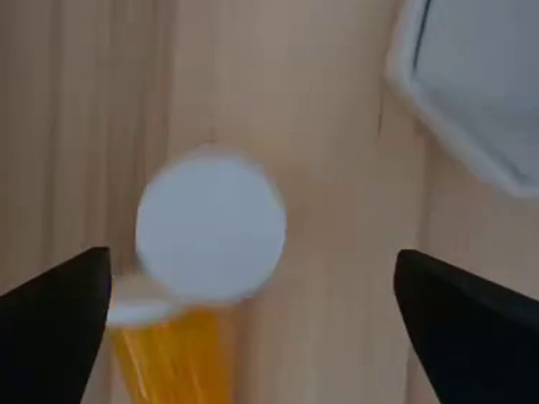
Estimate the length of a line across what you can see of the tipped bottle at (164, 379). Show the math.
Actual size ≈ 4.8 cm
Opposite edges: (124, 382), (232, 376)
Size in pixels = √((232 - 124)² + (382 - 376)²) = 108 px
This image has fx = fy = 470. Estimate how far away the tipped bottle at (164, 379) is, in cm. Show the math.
Depth = focal length × actual size / size in pixels = 470 × 4.8 / 108 = 20.9 cm
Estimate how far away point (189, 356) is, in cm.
20.0
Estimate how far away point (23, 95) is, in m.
0.20
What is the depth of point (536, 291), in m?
0.21
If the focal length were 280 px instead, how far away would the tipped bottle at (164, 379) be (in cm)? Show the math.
Depth = focal length × actual size / size in pixels = 280 × 4.8 / 108 = 12.4 cm
